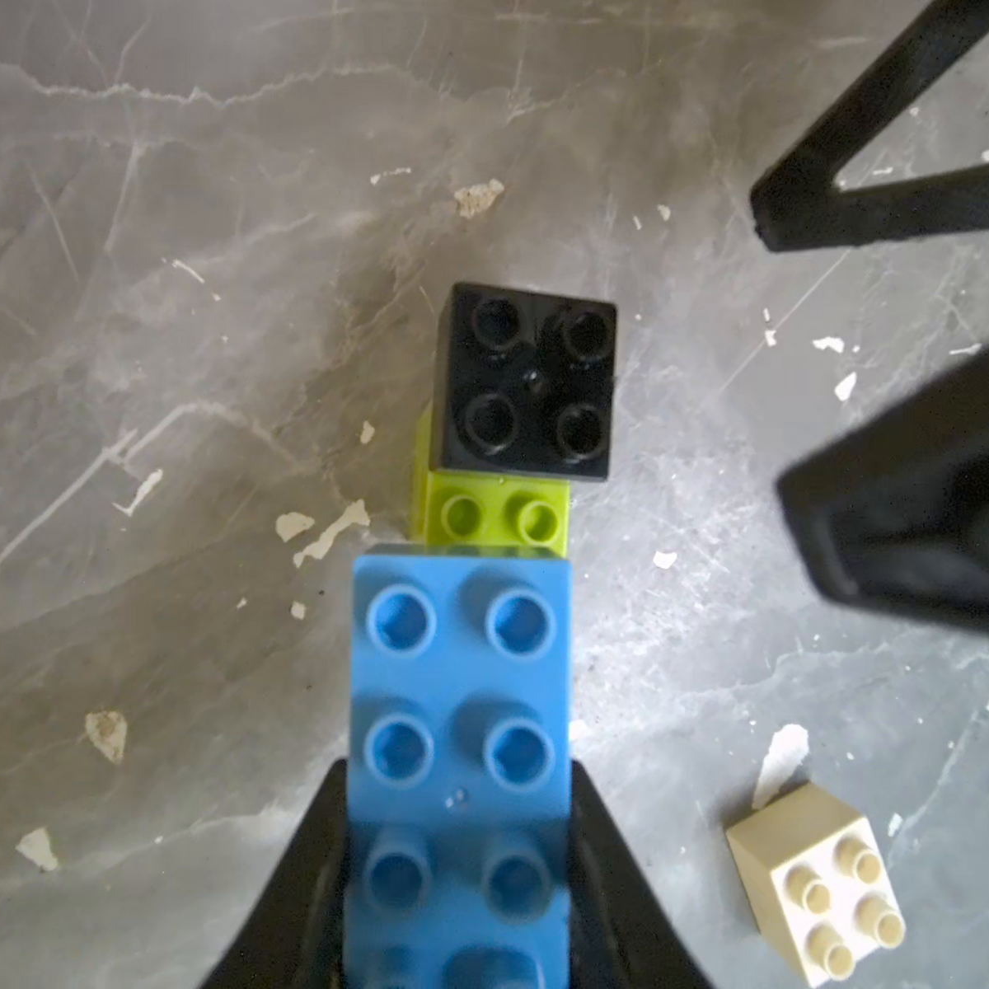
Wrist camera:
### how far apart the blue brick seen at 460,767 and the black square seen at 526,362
I get 70 mm.

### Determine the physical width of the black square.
It measures about 36 mm.

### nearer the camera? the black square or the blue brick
Pretty sure it's the blue brick.

